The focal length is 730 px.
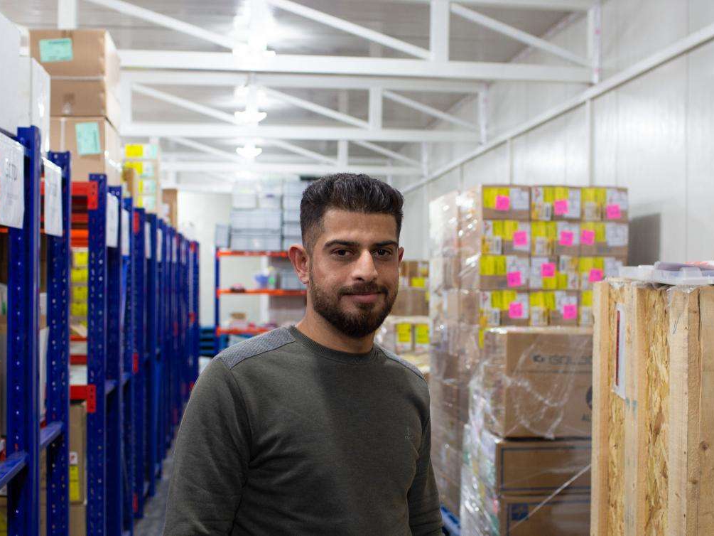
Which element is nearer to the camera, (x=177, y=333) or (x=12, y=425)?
(x=12, y=425)

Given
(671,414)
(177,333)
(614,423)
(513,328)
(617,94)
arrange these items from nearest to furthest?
1. (671,414)
2. (614,423)
3. (513,328)
4. (617,94)
5. (177,333)

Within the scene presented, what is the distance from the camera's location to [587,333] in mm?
3833

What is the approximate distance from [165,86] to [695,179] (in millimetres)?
8338

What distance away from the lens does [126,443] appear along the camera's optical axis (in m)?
5.30

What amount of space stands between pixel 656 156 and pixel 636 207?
20.9 inches

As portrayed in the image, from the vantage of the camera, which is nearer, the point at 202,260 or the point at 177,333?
the point at 177,333

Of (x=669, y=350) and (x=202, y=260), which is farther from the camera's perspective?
(x=202, y=260)

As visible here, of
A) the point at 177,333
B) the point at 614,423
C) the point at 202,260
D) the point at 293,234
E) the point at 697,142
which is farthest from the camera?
the point at 202,260

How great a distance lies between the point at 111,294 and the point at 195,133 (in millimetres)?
5985

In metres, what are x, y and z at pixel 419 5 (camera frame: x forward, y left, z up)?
(7.54, -0.65, 2.71)

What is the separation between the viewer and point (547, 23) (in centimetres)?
799

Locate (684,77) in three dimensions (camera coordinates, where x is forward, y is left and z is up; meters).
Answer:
(5.43, -2.44, 1.42)

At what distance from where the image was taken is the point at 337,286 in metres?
1.69

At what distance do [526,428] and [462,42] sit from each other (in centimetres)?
613

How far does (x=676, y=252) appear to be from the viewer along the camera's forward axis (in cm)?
558

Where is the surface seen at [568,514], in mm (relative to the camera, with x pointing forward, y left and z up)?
(3929, -1138, -1327)

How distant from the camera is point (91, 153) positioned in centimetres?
410

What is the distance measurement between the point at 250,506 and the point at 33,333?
133 centimetres

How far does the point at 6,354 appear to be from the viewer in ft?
8.63

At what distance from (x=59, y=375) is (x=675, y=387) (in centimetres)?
245

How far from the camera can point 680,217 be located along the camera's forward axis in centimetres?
552

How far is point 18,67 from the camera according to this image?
271 centimetres
